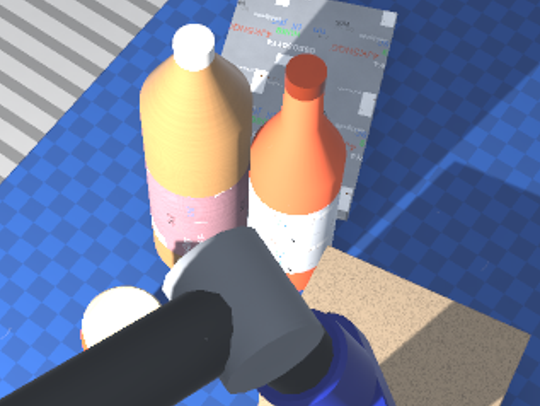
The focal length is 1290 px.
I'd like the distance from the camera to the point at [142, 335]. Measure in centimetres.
59.2

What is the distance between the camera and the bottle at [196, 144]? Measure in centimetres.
97.8

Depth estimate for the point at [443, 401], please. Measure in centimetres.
103.7

